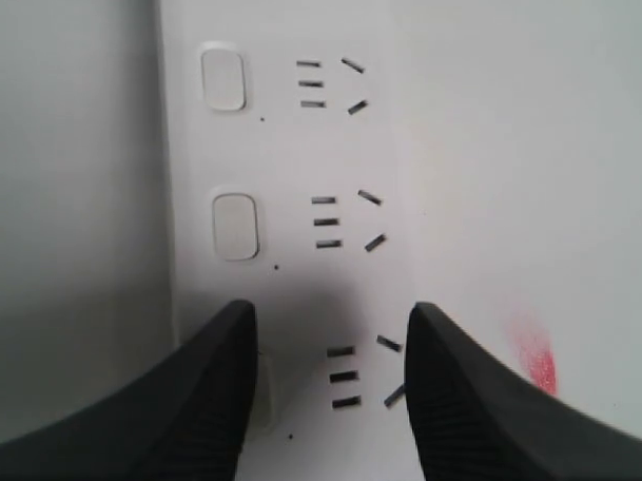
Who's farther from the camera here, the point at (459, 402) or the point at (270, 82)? Of the two, the point at (459, 402) and the point at (270, 82), the farther is the point at (270, 82).
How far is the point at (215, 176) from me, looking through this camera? From the lens, the point at (215, 176) is about 142 mm away.
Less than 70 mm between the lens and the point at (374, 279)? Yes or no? No
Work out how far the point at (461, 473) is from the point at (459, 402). In the real scene, the point at (461, 473) and the point at (459, 402) are separated by 10 mm, point to point.
